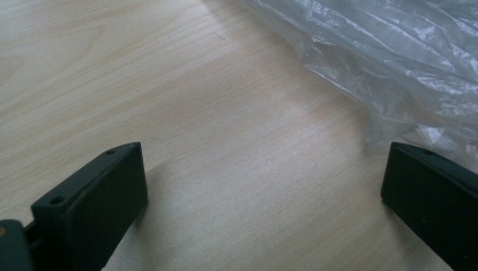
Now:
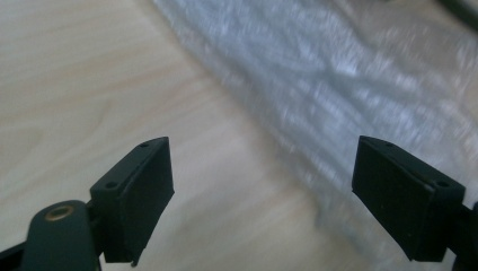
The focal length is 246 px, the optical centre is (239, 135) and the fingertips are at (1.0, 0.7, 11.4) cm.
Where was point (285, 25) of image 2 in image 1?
out of view
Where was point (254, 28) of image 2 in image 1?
out of view
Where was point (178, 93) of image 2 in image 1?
[180, 17]
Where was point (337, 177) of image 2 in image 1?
[393, 92]
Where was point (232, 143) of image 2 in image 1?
[245, 64]
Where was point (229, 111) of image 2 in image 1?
[240, 31]
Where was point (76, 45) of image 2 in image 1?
out of view
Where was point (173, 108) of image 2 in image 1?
[173, 32]
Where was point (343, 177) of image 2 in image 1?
[400, 92]
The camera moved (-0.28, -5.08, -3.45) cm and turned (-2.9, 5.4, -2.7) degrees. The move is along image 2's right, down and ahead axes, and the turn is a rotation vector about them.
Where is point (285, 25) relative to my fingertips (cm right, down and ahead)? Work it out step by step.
Same point in image 1: out of view, so can't triangulate
Estimated depth ≈ 21.3 cm
Right of the camera = (x - centre x) × depth / focal length = (285 - 239) × 21.3 / 246 = 4.0 cm
Down from the camera = (y - centre y) × depth / focal length = (25 - 135) × 21.3 / 246 = -9.5 cm
Offset = (right, down, depth) - fingertips = (4.0, -9.5, 21.3) - (1.0, 0.7, 11.4) = (3.0, -10.2, 9.9) cm
Would closing now pinch that exact spot? no
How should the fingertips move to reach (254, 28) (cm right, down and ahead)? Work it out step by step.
Same point in image 1: out of view, so can't triangulate
Estimated depth ≈ 20.7 cm
Right of the camera = (x - centre x) × depth / focal length = (254 - 239) × 20.7 / 246 = 1.3 cm
Down from the camera = (y - centre y) × depth / focal length = (28 - 135) × 20.7 / 246 = -9.0 cm
Offset = (right, down, depth) - fingertips = (1.3, -9.0, 20.7) - (1.0, 0.7, 11.4) = (0.3, -9.7, 9.3) cm
Would closing now pinch that exact spot? no
